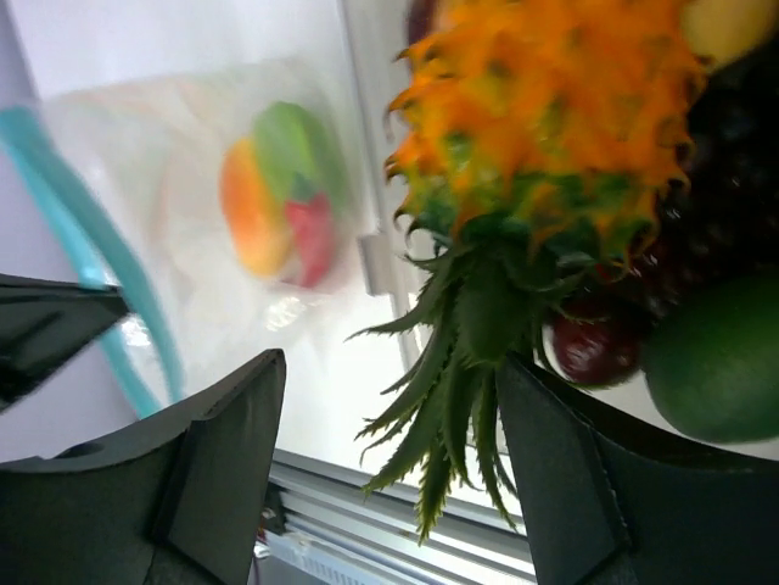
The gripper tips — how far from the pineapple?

About 3.5 in

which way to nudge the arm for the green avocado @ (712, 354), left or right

Right

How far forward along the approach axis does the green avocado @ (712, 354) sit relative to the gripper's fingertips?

About 0.5 in

